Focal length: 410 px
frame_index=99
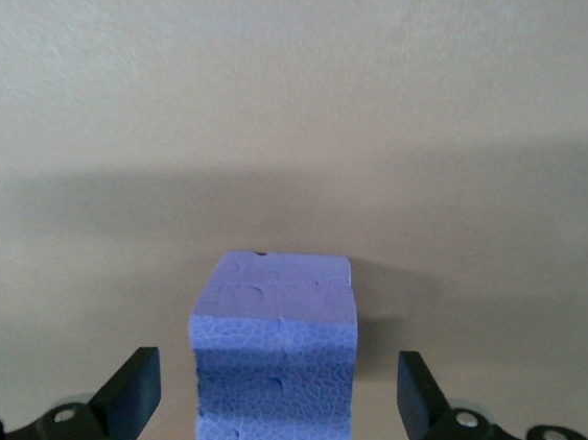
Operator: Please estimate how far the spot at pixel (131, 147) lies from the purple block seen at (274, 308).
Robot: about 0.101 meters
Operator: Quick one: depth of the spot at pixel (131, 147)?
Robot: about 0.183 meters
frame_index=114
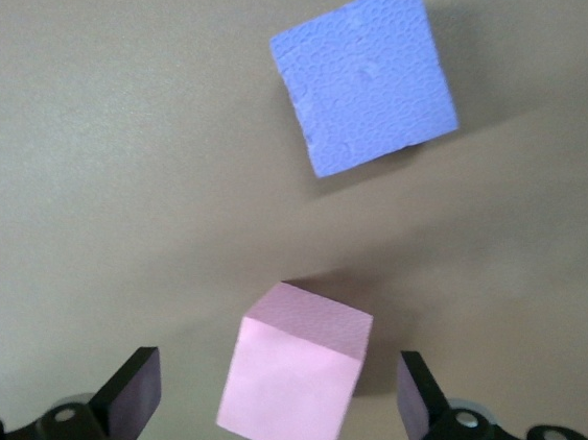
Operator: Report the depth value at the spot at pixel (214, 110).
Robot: about 0.226 meters
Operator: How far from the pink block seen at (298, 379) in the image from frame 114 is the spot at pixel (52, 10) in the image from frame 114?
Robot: about 0.237 meters
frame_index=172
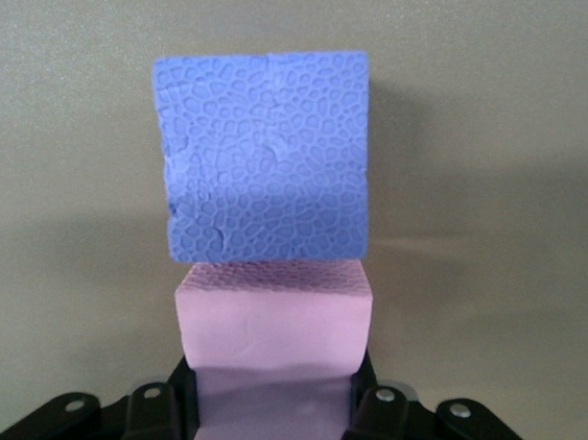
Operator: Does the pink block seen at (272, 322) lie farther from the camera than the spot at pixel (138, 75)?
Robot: no
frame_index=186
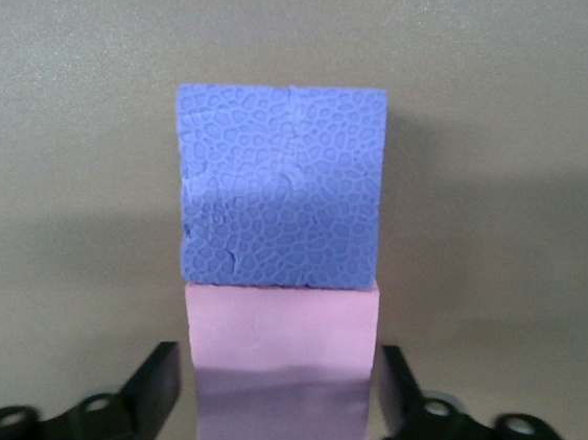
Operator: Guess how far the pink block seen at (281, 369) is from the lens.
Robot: about 0.129 meters
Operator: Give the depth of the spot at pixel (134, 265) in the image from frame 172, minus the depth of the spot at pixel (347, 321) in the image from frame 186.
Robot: 0.063 meters
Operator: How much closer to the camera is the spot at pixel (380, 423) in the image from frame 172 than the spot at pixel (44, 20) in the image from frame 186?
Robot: 0.066 meters
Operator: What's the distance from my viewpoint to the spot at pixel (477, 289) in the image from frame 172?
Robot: about 0.177 meters
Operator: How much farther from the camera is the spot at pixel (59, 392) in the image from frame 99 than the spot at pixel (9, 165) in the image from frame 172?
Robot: 0.050 meters
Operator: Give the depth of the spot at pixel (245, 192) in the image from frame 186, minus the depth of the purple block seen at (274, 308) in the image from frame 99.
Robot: -0.029 meters
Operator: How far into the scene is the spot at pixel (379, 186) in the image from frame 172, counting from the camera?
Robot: about 0.169 meters
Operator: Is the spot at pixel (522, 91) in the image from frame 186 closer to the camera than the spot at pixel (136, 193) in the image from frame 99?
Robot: yes
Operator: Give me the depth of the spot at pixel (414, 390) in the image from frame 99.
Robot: about 0.127 meters
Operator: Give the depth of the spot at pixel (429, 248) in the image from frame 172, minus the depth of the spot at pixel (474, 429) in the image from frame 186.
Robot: 0.068 meters
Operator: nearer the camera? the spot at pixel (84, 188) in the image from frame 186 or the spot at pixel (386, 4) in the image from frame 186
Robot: the spot at pixel (386, 4) in the image from frame 186
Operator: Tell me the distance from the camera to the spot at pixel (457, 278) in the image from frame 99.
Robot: about 0.187 meters
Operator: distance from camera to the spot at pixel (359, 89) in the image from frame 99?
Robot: about 0.167 meters
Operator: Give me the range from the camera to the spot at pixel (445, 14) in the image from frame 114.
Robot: about 0.191 meters
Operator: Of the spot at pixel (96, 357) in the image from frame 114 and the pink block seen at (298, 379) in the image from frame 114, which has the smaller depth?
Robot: the pink block seen at (298, 379) in the image from frame 114
